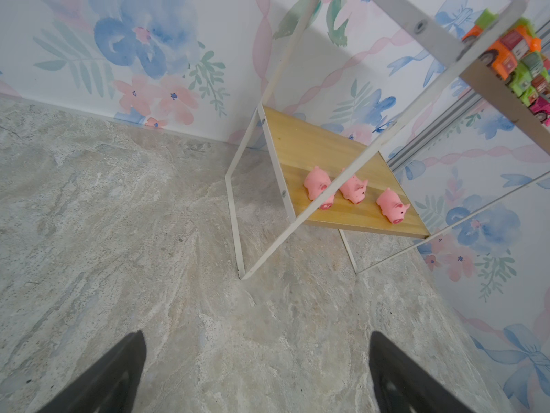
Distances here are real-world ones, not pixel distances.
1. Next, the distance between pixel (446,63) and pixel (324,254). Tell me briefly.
0.390 m
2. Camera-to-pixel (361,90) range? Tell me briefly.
0.579 m or so.
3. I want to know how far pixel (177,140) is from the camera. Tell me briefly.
About 0.450 m.
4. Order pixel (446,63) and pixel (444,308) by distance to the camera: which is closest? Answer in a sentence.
Pixel (446,63) is in front.
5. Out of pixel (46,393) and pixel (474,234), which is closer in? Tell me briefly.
Pixel (46,393), by the look of it.
